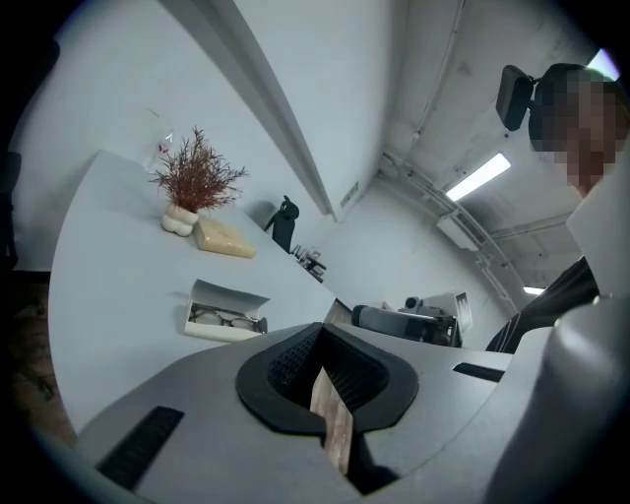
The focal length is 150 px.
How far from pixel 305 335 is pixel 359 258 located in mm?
3240

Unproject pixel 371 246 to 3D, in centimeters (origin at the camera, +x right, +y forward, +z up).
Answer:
(115.8, 315.2, 8.2)

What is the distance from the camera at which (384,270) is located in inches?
120.57

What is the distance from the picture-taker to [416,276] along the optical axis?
9.470 ft

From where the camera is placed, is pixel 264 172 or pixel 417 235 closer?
pixel 264 172

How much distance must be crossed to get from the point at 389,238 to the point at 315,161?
2.48 metres

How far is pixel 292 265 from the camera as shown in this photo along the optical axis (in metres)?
0.87

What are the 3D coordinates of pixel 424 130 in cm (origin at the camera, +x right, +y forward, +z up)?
(157.3, 156.1, 178.5)

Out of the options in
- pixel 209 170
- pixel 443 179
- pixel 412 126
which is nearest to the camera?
pixel 209 170

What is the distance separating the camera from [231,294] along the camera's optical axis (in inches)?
10.65

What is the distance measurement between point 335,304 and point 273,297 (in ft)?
9.47

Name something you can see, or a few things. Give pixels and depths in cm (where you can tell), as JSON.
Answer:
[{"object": "vase", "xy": [179, 220]}, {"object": "yellowish block", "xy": [227, 239], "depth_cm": 45.1}, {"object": "glasses", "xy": [227, 320]}]

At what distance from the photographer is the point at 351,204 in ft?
10.34

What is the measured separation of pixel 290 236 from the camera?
155.8 centimetres

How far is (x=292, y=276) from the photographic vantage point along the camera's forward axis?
0.72m

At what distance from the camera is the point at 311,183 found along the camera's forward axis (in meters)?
1.71

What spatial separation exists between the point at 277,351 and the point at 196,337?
22.9 cm

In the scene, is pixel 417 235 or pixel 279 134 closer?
pixel 279 134
